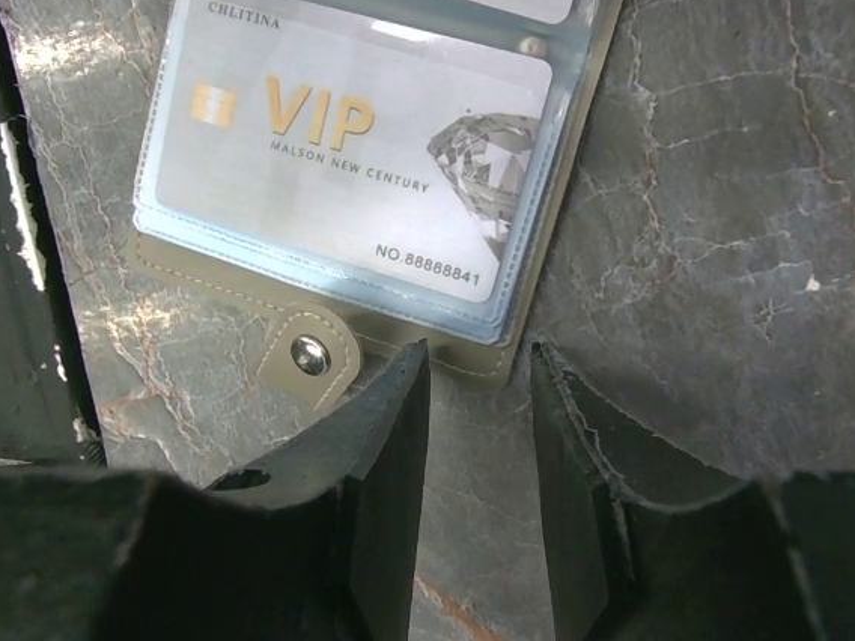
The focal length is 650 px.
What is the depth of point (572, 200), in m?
0.15
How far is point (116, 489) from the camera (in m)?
0.03
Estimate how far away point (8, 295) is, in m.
0.18
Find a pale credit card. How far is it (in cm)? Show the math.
Position in the image: (340, 151)
Endpoints: (314, 253), (369, 18)
Apparent size = sqrt((369 - 314)^2 + (253 - 18)^2) = 241 px
Physical size: about 5.3 cm
Depth = focal length * physical size / apparent size = 650 * 5.3 / 241 = 14.3 cm
